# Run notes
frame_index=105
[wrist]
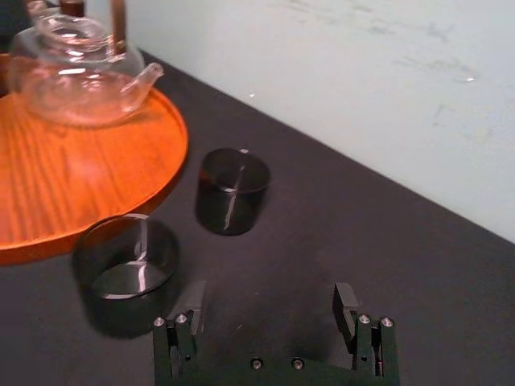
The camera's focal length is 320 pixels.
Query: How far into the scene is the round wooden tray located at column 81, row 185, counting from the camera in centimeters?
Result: Approximately 30.3 centimeters
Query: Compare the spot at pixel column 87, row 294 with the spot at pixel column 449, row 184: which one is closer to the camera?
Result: The spot at pixel column 87, row 294
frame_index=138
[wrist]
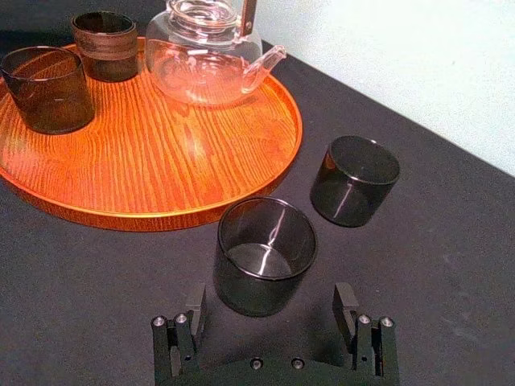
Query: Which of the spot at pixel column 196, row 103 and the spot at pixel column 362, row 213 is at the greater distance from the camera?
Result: The spot at pixel column 196, row 103
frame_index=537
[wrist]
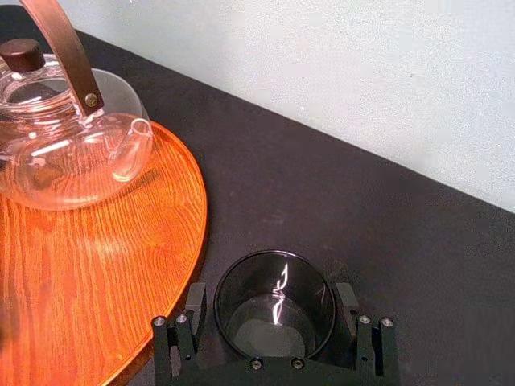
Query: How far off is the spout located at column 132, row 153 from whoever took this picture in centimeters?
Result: Approximately 24.7 centimeters
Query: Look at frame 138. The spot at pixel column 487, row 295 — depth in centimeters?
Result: Approximately 26.6 centimeters
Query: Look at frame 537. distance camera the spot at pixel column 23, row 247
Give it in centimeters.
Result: Approximately 25.6 centimeters
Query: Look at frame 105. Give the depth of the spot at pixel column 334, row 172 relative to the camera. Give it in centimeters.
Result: Approximately 43.0 centimeters
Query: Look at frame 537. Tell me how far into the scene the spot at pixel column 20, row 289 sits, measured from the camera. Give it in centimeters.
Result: Approximately 23.2 centimeters
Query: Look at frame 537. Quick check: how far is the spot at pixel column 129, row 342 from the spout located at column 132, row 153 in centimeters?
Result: Approximately 13.7 centimeters
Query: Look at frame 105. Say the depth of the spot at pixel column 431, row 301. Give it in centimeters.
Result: Approximately 30.6 centimeters
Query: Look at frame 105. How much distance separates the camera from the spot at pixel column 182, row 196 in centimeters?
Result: Approximately 32.9 centimeters
